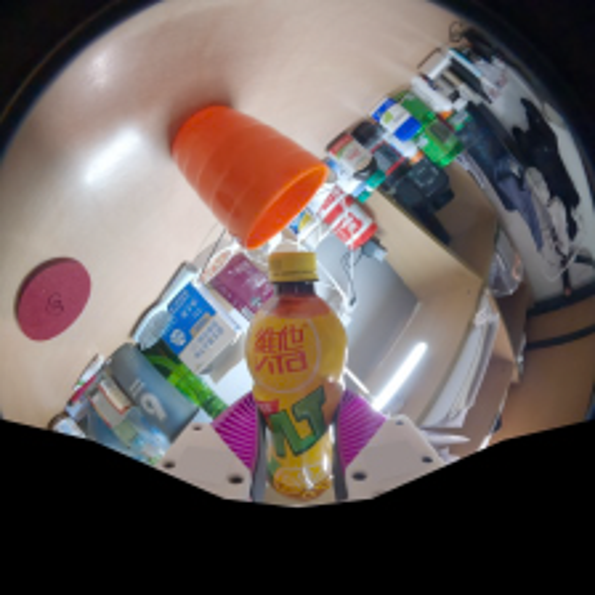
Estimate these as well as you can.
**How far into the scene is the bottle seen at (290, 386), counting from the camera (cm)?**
10.1

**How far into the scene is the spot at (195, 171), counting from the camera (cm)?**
11.9

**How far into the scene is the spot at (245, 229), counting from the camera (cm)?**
11.7

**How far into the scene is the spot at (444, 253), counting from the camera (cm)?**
48.4

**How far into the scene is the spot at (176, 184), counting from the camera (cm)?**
16.7

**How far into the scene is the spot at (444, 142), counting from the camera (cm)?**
30.8

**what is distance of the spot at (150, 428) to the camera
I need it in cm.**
28.4

